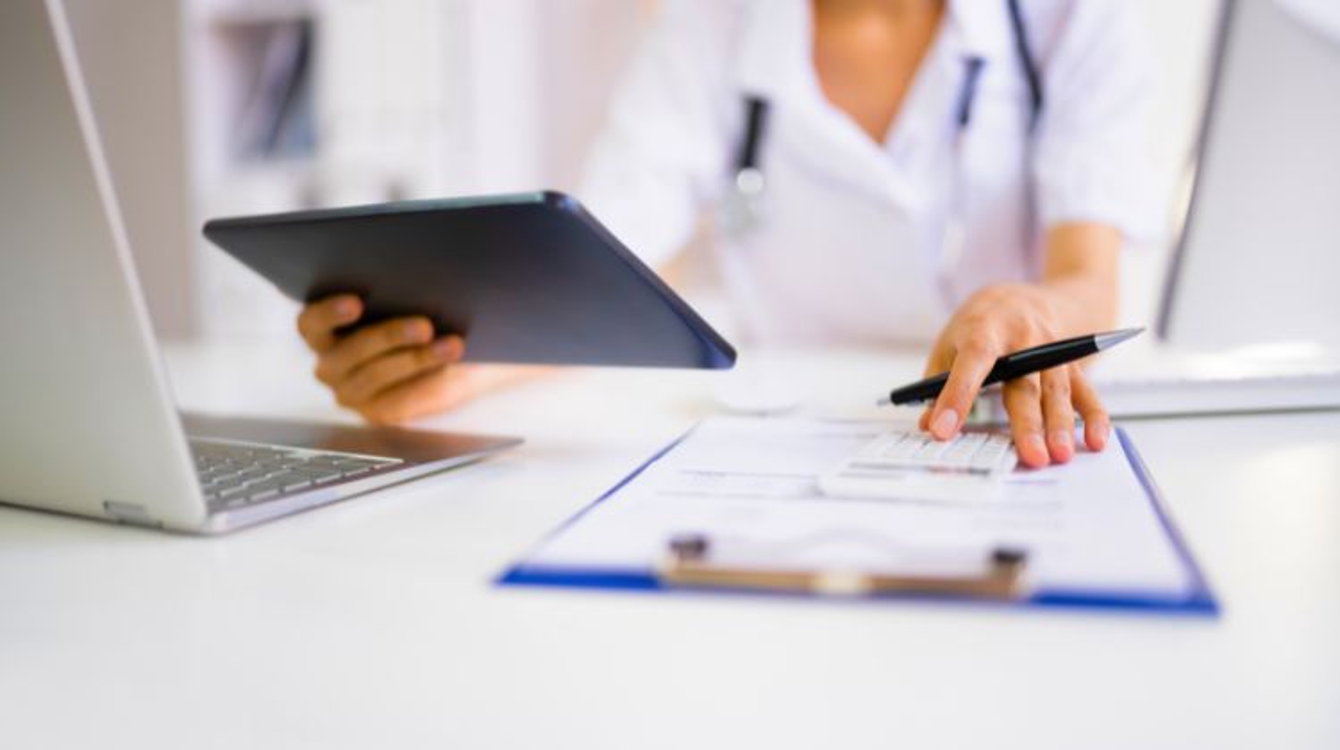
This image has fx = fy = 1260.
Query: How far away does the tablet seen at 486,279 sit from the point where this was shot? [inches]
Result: 24.3 inches
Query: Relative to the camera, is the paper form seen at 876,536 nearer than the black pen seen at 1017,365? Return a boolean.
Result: True
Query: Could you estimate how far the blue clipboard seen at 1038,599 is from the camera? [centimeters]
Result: 38.1 centimeters
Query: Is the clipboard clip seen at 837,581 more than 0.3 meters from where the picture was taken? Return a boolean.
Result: True
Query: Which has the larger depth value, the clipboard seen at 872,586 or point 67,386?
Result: Point 67,386
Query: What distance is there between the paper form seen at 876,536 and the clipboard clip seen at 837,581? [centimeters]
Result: 3.6 centimeters
